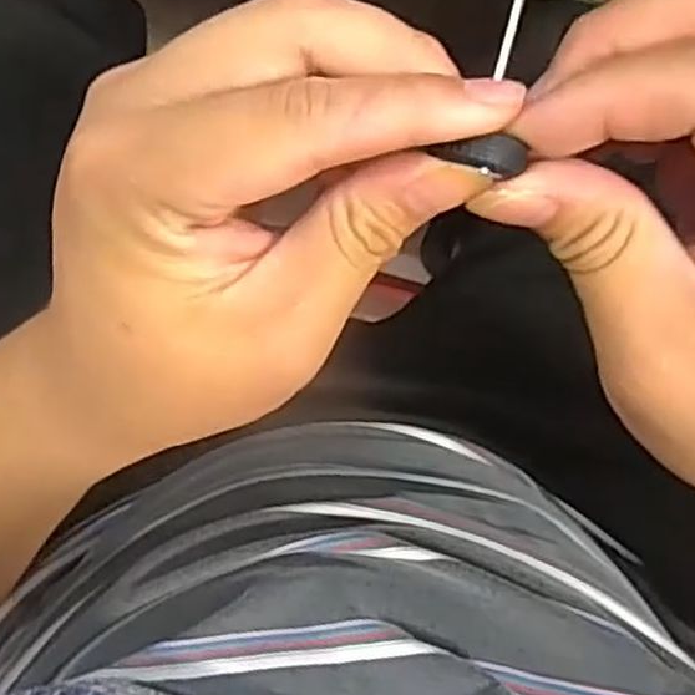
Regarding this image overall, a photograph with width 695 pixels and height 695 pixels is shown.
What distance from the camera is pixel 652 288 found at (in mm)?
190

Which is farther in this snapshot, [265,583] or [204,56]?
[265,583]

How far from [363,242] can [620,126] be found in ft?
0.187

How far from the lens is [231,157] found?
17.1 centimetres

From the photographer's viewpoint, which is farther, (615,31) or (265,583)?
(265,583)

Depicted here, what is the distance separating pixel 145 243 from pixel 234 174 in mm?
24

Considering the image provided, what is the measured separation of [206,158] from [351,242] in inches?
1.56

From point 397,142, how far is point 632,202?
0.177ft

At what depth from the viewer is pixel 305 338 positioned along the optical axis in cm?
19.8

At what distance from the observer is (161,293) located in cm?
18.4

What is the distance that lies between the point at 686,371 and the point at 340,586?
0.164 m

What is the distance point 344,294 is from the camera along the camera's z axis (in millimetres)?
199

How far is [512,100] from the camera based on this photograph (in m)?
0.178

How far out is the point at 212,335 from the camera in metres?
0.189

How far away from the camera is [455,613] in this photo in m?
0.314

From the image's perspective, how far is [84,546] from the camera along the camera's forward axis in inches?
16.60

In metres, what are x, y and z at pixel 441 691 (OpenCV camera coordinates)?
(0.028, 0.109, 0.292)

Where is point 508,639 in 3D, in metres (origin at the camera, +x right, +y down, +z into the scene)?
(0.053, 0.099, 0.314)

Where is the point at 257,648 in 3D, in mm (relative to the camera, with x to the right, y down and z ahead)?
(-32, 101, 302)

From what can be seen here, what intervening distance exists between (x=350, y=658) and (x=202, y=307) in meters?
0.162
